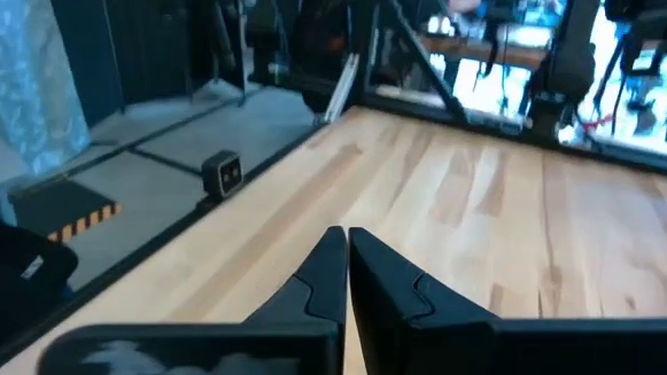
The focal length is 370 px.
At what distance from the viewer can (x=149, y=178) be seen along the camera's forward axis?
2.15 m

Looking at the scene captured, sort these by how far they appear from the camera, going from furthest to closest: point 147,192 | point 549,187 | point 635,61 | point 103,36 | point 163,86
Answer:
point 163,86 → point 103,36 → point 147,192 → point 549,187 → point 635,61

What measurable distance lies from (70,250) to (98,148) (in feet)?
6.91

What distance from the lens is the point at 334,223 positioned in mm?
453

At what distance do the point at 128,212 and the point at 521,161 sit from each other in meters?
1.84

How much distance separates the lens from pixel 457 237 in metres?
0.45

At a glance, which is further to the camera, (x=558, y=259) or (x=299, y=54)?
(x=299, y=54)

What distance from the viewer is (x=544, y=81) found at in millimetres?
648

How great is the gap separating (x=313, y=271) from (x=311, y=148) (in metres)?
0.55

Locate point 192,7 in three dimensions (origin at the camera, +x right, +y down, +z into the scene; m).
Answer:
(-1.155, -1.472, 2.978)

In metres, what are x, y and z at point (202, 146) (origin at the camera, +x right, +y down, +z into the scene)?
(-0.884, -0.279, 2.482)

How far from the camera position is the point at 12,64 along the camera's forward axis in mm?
1887

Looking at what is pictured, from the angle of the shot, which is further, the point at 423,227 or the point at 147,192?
the point at 147,192

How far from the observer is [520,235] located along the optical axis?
1.519 ft

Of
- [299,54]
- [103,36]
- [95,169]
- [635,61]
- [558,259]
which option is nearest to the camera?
[635,61]

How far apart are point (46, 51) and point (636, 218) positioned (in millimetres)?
2700

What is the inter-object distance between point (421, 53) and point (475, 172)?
274 mm

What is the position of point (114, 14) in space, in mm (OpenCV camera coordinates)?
(-1548, -1223, 2542)

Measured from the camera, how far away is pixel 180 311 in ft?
1.06

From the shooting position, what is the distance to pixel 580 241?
0.46 metres

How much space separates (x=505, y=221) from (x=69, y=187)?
2.28 metres

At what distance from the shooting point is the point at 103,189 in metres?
2.03

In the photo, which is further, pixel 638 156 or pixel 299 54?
pixel 299 54
